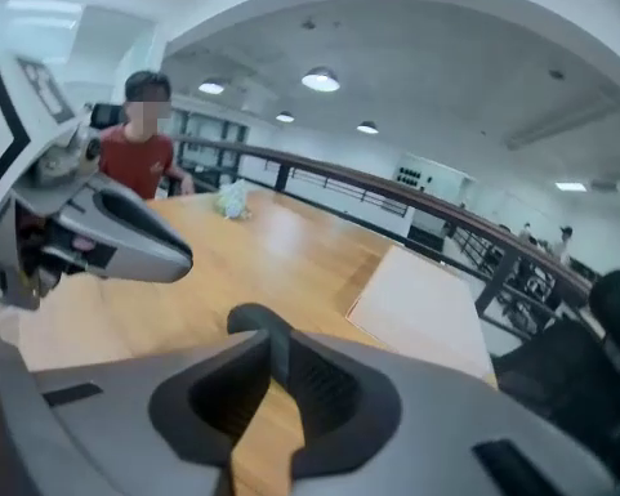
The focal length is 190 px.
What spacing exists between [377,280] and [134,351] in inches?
14.72

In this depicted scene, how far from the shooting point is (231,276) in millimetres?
327

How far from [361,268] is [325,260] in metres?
0.099

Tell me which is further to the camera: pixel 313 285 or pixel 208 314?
pixel 313 285

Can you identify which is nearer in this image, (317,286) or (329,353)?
(329,353)

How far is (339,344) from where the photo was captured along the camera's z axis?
0.091m

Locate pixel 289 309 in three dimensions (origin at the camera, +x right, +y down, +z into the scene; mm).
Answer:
(-32, 100, 306)

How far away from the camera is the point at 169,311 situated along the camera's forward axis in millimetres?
220

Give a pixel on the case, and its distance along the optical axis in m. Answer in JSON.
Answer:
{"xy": [250, 320], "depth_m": 0.185}

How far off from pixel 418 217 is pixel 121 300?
234.81 inches

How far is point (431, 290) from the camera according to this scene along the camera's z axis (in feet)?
1.224

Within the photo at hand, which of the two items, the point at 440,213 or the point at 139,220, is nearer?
the point at 139,220

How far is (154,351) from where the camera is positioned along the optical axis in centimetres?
16.7

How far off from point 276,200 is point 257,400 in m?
0.810

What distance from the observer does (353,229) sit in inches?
30.41

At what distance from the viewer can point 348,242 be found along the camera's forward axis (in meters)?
0.633

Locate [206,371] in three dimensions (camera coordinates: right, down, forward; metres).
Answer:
(-0.037, 0.047, 0.060)

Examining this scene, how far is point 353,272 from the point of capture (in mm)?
476
